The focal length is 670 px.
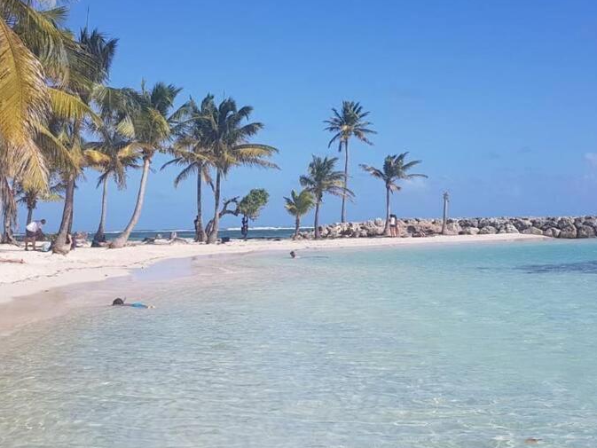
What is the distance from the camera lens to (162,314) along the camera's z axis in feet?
41.1

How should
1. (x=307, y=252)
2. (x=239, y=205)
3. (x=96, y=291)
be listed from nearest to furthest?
(x=96, y=291) < (x=307, y=252) < (x=239, y=205)

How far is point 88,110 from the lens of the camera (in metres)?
18.1

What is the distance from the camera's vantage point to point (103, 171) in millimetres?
34456

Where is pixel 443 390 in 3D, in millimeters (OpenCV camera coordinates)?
(1485, 1704, 6922)

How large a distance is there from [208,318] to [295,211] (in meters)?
42.7

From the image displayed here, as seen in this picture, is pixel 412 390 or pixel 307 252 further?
pixel 307 252

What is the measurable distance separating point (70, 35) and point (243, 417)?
674 inches

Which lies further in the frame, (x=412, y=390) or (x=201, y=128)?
(x=201, y=128)

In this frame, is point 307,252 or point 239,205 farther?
point 239,205

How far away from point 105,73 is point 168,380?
954 inches

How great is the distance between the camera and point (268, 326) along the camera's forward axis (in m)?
11.1

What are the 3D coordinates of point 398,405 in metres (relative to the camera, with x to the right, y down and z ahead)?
(0.94, 1.71, 6.35)

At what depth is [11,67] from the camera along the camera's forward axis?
12722 millimetres

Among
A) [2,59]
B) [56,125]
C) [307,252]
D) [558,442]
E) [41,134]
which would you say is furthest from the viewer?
[307,252]

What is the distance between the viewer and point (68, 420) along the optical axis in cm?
566

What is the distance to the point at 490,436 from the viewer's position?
5.45 m

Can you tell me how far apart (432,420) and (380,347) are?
350 cm

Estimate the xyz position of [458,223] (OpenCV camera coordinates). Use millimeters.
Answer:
(17054, -105, 72175)

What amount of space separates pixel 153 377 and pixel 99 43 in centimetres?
2510

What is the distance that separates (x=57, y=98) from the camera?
55.5 feet

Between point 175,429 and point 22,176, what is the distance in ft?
41.6

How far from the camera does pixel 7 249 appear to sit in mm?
29832
